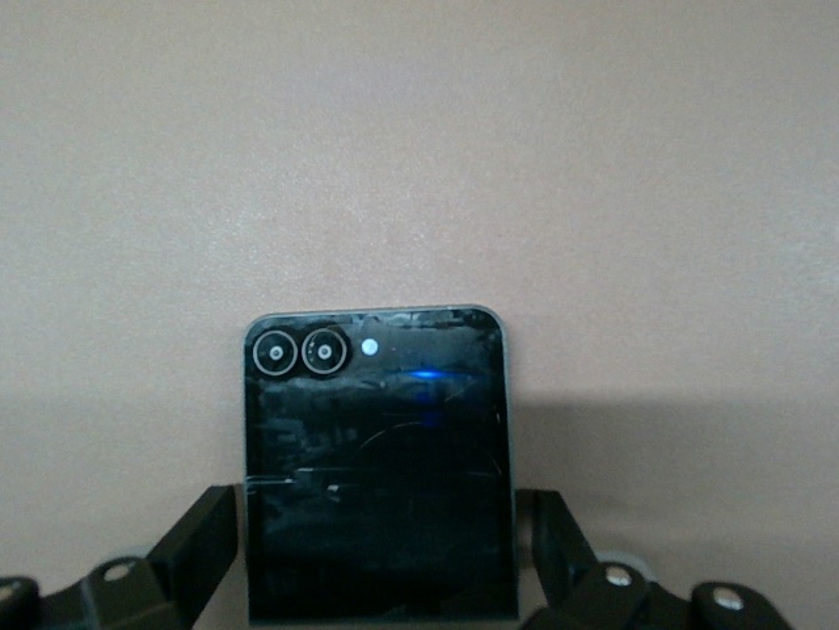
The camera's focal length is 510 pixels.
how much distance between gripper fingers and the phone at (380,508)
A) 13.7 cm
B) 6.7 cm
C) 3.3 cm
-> C) 3.3 cm
